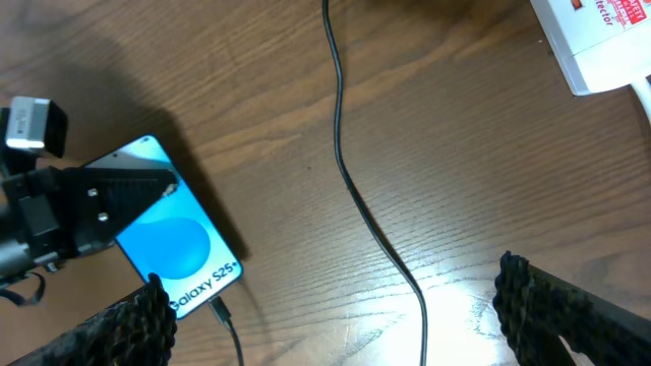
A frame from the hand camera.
What's the planar correction from the current tool axis to the socket near x=600, y=42? Reply in plain English.
The offset is 17.4 cm right and 6.6 cm up.

How far must you still advance to be level with the socket near x=600, y=42? Reply in plain English.
About 15.3 cm, forward only.

